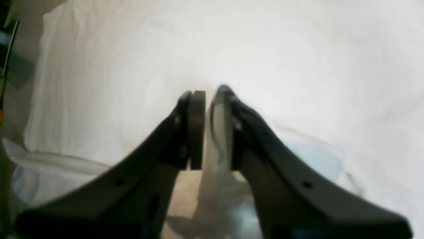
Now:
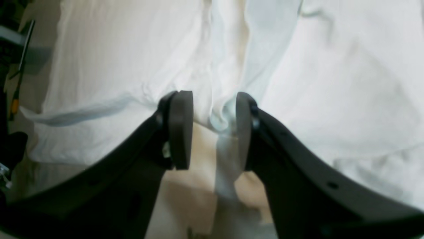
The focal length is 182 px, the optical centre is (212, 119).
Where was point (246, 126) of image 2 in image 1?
on the gripper
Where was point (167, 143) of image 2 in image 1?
on the gripper
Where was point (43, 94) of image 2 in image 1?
[25, 118]
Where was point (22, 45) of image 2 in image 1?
[6, 46]
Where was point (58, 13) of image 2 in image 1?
[42, 23]
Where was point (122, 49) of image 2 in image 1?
[111, 104]
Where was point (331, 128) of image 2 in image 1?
out of view
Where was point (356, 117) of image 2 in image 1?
out of view
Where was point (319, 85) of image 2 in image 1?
out of view
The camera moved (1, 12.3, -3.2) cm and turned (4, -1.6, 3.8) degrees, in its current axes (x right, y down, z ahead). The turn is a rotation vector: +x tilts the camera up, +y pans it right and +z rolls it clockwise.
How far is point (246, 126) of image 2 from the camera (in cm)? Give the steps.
In image 1: it moves with the camera, so can't triangulate
Estimated depth: about 9.4 cm
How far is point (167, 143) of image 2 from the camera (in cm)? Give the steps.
In image 1: it moves with the camera, so can't triangulate
Estimated depth: about 9.4 cm
